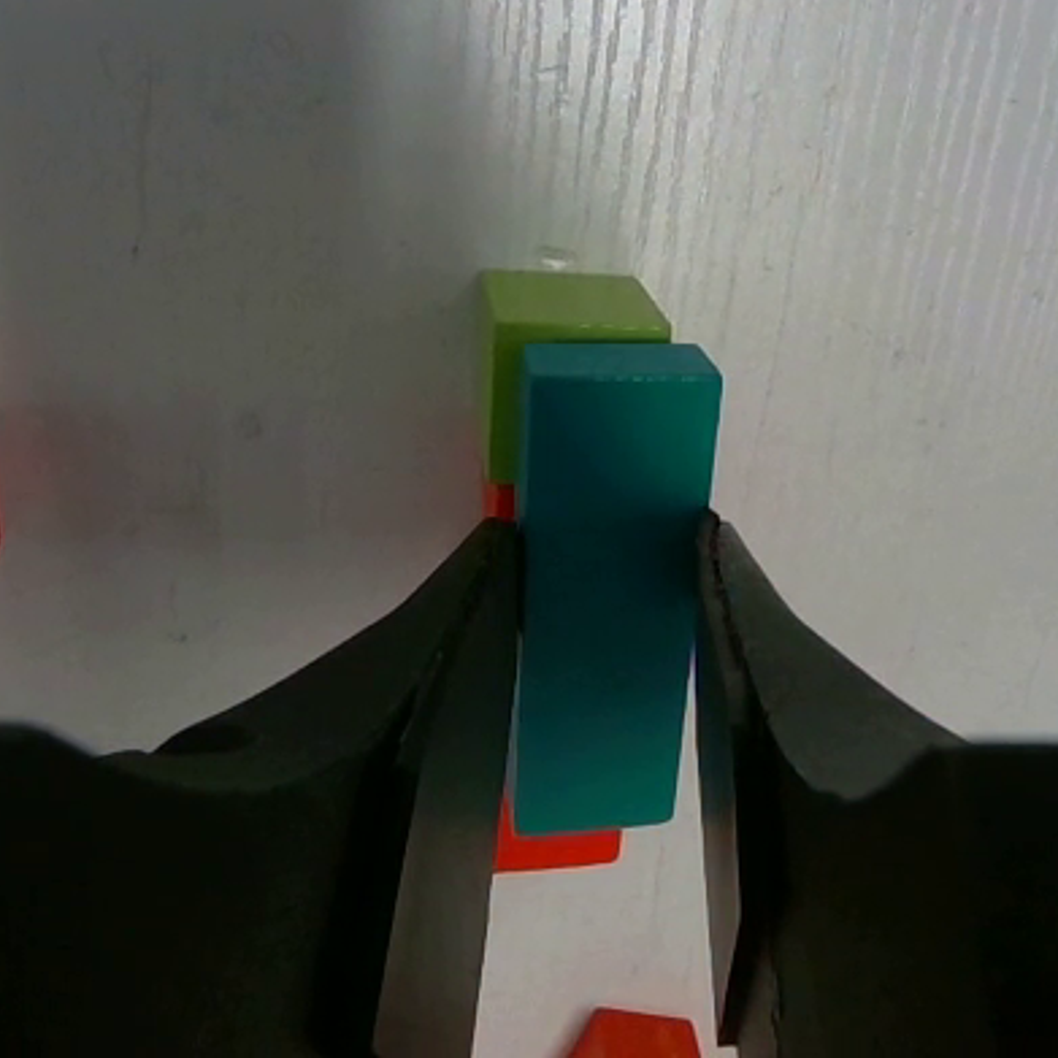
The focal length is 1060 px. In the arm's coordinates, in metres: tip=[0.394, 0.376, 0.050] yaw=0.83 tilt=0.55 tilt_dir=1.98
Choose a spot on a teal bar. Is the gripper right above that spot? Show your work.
Teal bar: pixel (607, 572)
Where the gripper would land: (611, 542)
Offset right in the picture ≈ -0.001 m
Offset up in the picture ≈ -0.001 m
Picture right, in the arm's axes = (cos(yaw), sin(yaw)) = (cos(0.83), sin(0.83)) = (0.675, 0.738)
Picture up, in the arm's axes = (-sin(yaw), cos(yaw)) = (-0.738, 0.675)
Move = offset right × picture right + offset up × picture up = -0.001 × (0.675, 0.738) + (-0.001) × (-0.738, 0.675) = (0.000, -0.001) m
Target = tip + move = (0.394, 0.376) + (0.000, -0.001) = (0.394, 0.375) m
Length of the move = √(0.000² + (-0.001)²) = 0.001 m
Lined up (within 0.02 m)? 0.001 < 0.02, so yes
